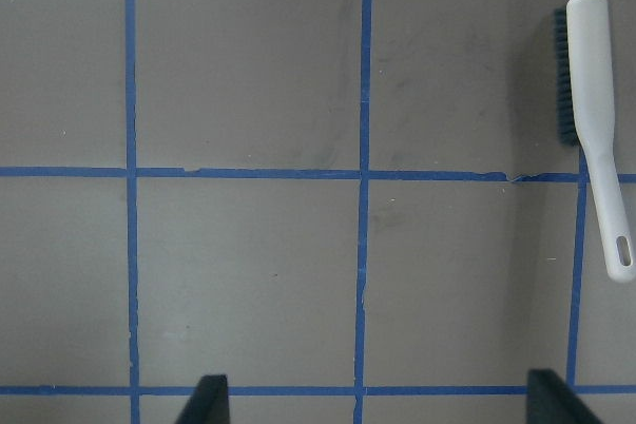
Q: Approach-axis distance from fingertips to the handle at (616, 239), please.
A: 11.7 in
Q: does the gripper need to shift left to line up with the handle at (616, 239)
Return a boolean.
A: false
